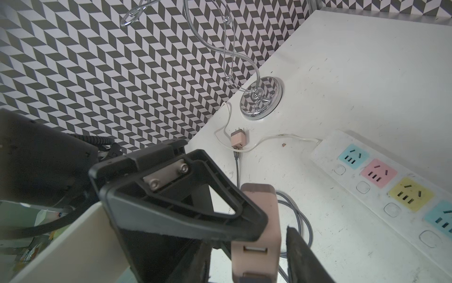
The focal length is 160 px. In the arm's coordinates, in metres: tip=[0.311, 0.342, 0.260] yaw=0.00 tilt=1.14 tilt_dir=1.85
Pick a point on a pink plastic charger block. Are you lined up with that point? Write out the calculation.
Pink plastic charger block: pixel (270, 230)
Going straight down, the gripper lands at: (243, 238)
Error right in the image ~ 0.021 m
Error up in the image ~ 0.002 m
Image right, in the arm's axes = (cos(yaw), sin(yaw)) = (cos(0.00), sin(0.00)) = (1.000, 0.000)
Image up, in the arm's axes = (-sin(yaw), cos(yaw)) = (0.000, 1.000)
Move = error right * image right + error up * image up = 0.021 * (1.000, 0.000) + 0.002 * (0.000, 1.000) = (0.021, 0.002) m
Goal = tip + move = (0.311, 0.342) + (0.021, 0.002) = (0.332, 0.344) m
Length of the move = sqrt(0.021**2 + 0.002**2) = 0.021 m
Lined up (within 0.02 m)? 0.021 >= 0.02, so no
